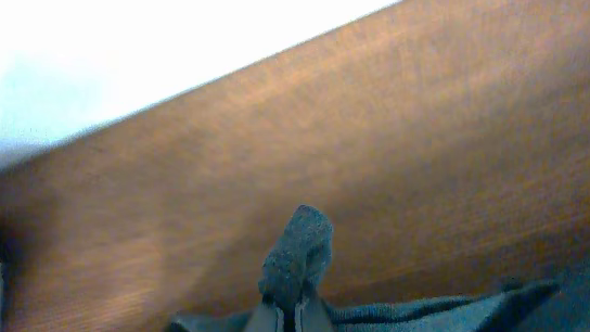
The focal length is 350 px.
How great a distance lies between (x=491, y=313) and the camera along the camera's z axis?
0.503ft

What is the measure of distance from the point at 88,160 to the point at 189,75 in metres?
0.089

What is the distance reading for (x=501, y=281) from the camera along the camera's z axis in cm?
16.1

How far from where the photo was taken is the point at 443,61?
18.4cm

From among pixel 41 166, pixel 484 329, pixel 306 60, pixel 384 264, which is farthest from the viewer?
pixel 41 166

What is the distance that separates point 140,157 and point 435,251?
0.587ft

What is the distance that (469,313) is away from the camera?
0.155m

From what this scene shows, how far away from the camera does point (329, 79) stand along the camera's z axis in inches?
7.80

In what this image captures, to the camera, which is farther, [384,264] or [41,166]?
[41,166]

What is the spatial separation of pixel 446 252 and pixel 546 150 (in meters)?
0.067

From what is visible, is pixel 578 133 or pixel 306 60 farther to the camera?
pixel 306 60

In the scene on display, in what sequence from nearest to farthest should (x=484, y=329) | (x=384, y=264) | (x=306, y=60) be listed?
(x=484, y=329), (x=384, y=264), (x=306, y=60)

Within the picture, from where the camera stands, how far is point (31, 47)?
0.169m

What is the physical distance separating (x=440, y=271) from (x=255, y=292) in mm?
96

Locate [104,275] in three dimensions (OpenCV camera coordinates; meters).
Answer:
(-0.117, 0.067, 0.213)

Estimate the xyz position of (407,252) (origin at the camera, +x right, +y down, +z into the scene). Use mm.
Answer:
(56, 43, 173)

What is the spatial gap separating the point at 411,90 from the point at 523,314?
0.384 ft

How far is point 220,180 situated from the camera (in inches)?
8.04

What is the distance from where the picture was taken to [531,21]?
0.580 feet

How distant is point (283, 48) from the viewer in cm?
20.8

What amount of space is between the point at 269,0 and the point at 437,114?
0.105m

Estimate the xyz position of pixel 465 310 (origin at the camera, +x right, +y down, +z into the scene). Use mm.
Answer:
(77, 65, 156)
